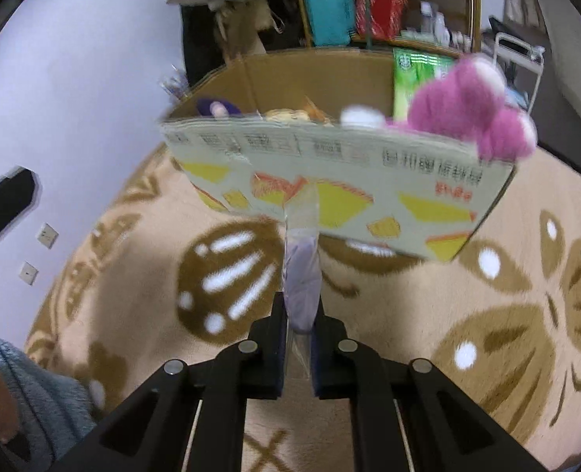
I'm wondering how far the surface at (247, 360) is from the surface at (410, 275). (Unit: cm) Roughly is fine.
16 cm

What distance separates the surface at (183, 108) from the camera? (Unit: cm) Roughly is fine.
19 cm

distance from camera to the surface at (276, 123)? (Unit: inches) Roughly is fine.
5 in

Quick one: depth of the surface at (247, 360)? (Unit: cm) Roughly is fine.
7 cm

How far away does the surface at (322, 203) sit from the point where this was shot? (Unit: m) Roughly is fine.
0.17 m

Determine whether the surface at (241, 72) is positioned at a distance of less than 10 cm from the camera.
no

